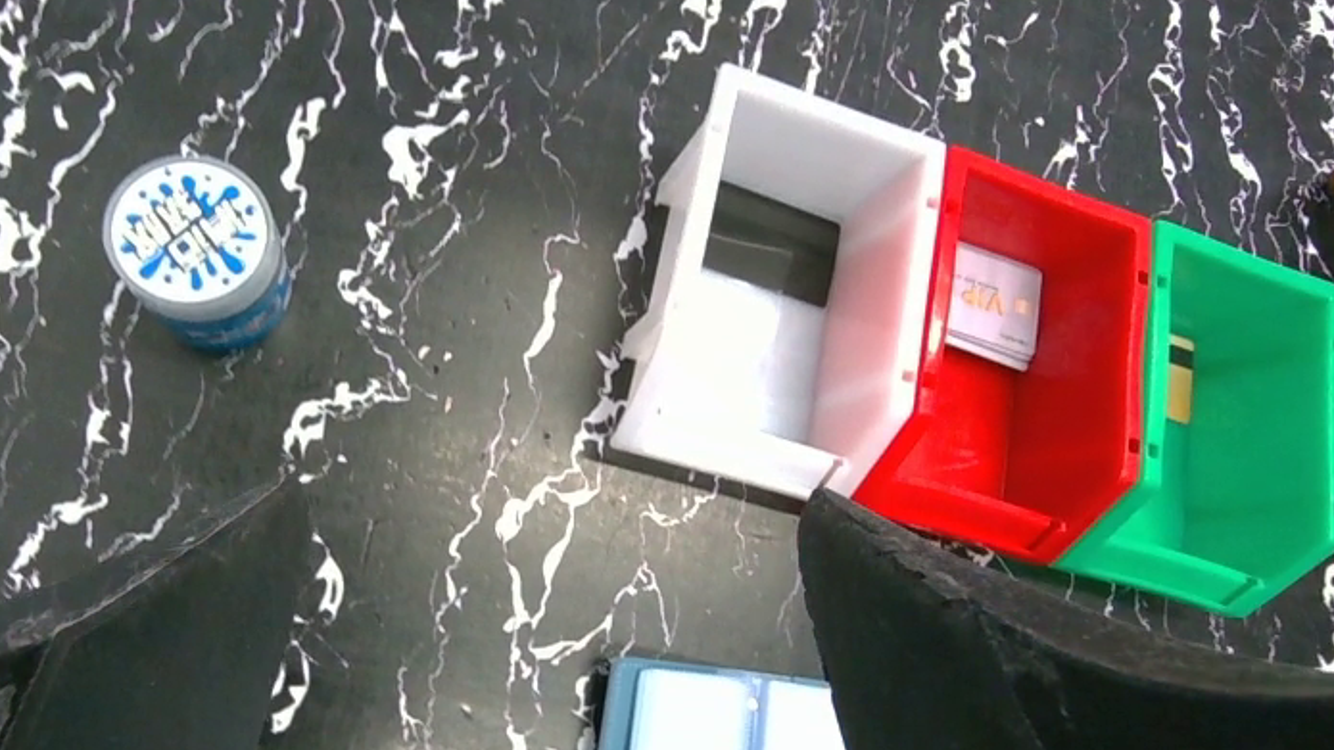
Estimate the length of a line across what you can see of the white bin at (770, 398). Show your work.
Physical span ≈ 18.6 cm
Edge pixels: (745, 482), (829, 101)
Apparent span = sqrt((829 - 745)^2 + (482 - 101)^2) = 390 px
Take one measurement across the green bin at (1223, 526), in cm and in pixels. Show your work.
Physical span ≈ 18.3 cm
Edge pixels: (1184, 599), (1283, 266)
Apparent span = sqrt((1283 - 1184)^2 + (599 - 266)^2) = 347 px
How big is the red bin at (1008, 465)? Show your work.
Physical span ≈ 18.3 cm
Edge pixels: (980, 544), (1075, 194)
Apparent span = sqrt((1075 - 980)^2 + (544 - 194)^2) = 363 px
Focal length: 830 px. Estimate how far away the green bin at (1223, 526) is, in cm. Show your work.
Distance = focal length * physical span / apparent span = 830 * 18.3 / 347 = 43.8 cm
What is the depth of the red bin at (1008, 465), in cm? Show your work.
Distance = focal length * physical span / apparent span = 830 * 18.3 / 363 = 41.8 cm
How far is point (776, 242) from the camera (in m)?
0.457
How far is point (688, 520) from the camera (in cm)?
42.1
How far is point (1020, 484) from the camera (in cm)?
45.0
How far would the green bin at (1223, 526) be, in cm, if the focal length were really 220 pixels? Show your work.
Distance = focal length * physical span / apparent span = 220 * 18.3 / 347 = 11.6 cm
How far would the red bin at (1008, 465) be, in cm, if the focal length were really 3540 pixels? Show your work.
Distance = focal length * physical span / apparent span = 3540 * 18.3 / 363 = 178.5 cm
